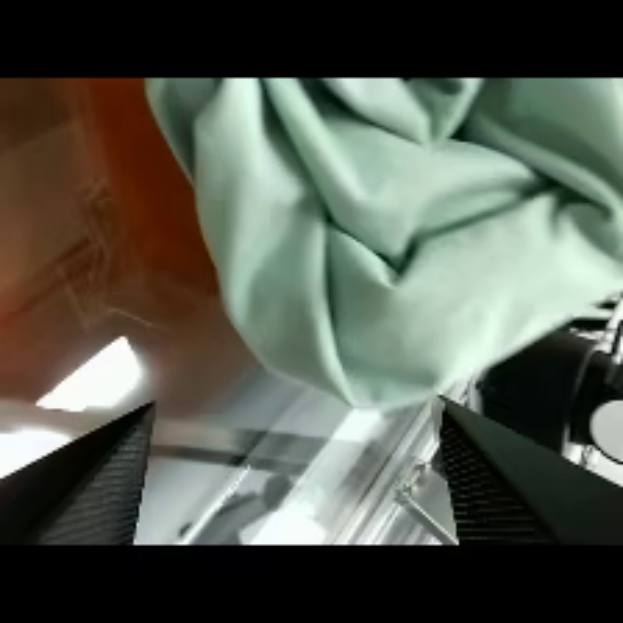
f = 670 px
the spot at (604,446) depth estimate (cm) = 53
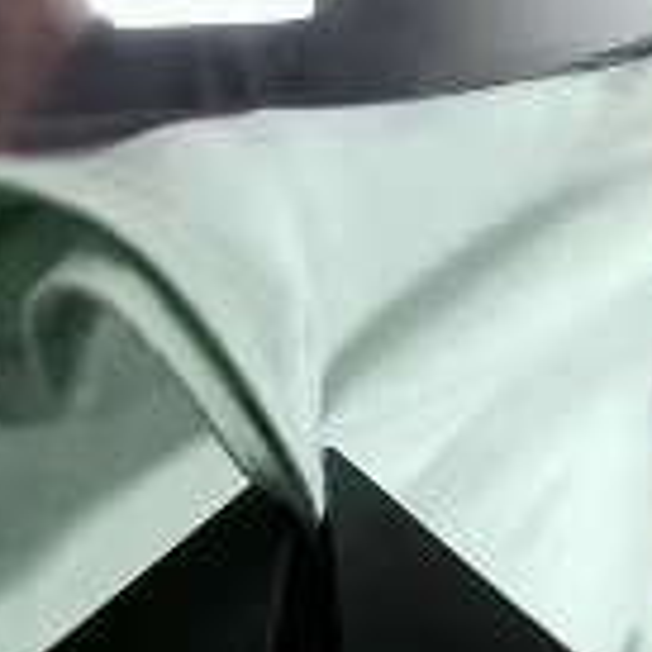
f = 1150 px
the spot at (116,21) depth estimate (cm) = 27
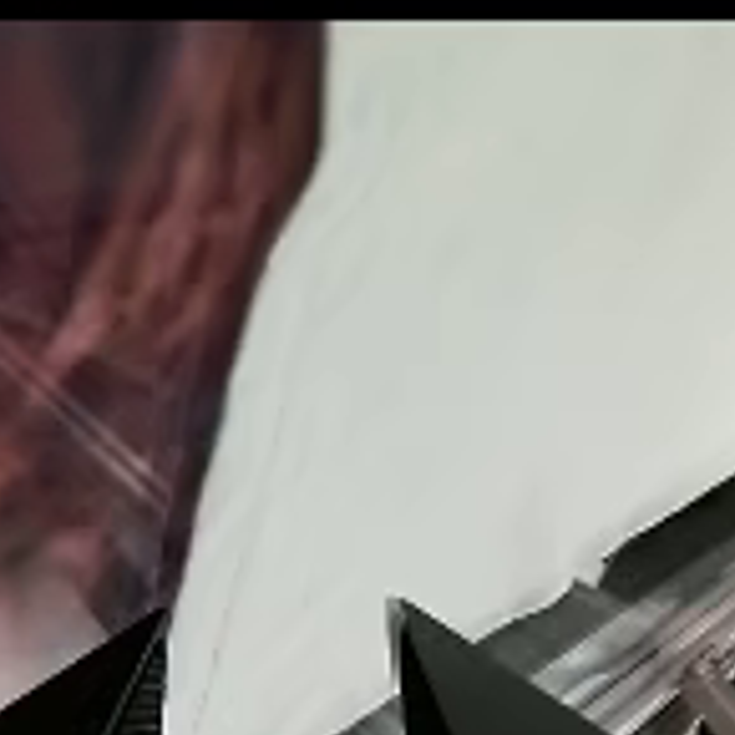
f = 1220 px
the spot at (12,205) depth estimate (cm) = 15
